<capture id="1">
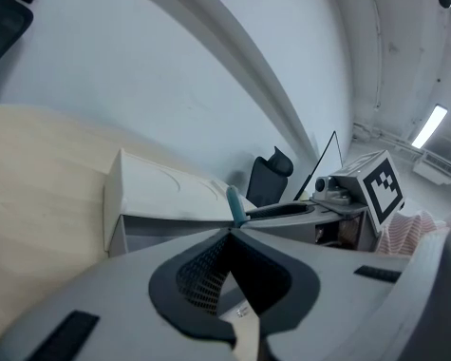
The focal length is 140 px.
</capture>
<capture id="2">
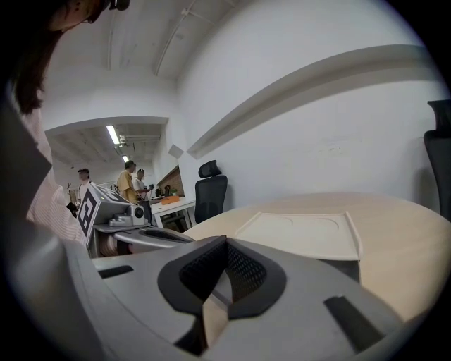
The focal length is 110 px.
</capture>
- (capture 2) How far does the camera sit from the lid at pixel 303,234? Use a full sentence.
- The camera is separated from the lid at pixel 303,234 by 17.3 cm.
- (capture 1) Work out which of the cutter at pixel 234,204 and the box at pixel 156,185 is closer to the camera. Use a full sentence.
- Of the cutter at pixel 234,204 and the box at pixel 156,185, the lower depth value goes to the cutter.
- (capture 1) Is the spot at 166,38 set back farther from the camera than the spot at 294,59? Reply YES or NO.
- NO
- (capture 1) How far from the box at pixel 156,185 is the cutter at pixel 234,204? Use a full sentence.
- The distance of the cutter at pixel 234,204 from the box at pixel 156,185 is about 13.3 cm.
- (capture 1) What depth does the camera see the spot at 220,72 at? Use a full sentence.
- The spot at 220,72 sits 66.7 cm from the camera.
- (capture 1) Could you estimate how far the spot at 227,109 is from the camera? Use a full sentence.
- The distance from the camera to the spot at 227,109 is 83.1 cm.
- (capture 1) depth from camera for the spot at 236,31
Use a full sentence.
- In camera coordinates, the spot at 236,31 has a depth of 49.1 cm.
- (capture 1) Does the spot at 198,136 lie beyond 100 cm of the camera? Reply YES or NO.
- NO
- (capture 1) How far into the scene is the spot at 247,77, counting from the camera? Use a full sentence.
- From where the picture was taken, the spot at 247,77 is about 77.0 cm away.
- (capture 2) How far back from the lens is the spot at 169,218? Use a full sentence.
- The z-distance from the camera to the spot at 169,218 is 109.1 cm.
